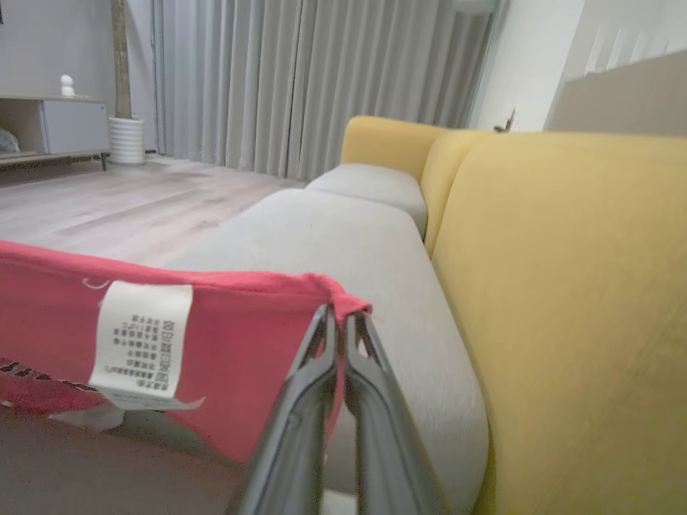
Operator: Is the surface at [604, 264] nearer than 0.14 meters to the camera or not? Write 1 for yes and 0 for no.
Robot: 0
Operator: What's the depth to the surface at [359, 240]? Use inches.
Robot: about 32.7 inches
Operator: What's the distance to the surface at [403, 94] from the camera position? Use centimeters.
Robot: about 313.6 centimeters
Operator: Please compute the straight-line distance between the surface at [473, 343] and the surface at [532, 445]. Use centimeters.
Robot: about 24.8 centimeters
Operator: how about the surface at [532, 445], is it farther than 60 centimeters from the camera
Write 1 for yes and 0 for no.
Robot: 0
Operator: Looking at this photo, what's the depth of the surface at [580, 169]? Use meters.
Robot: about 0.459 meters
